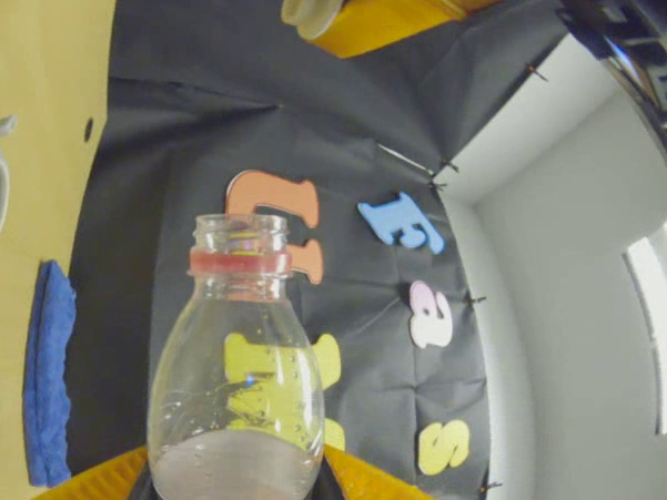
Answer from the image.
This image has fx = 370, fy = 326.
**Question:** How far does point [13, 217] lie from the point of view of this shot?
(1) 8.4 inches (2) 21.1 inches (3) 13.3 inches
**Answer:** (3)

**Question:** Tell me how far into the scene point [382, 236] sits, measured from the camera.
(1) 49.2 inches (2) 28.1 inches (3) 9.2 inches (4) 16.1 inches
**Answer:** (1)

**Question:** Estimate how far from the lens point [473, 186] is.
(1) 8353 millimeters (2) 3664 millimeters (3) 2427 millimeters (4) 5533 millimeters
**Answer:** (3)

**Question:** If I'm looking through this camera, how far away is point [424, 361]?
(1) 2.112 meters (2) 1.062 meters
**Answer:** (2)

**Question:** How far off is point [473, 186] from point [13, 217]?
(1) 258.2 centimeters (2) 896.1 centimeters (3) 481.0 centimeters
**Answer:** (1)

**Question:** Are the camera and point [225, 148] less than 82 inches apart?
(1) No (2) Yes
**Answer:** (2)

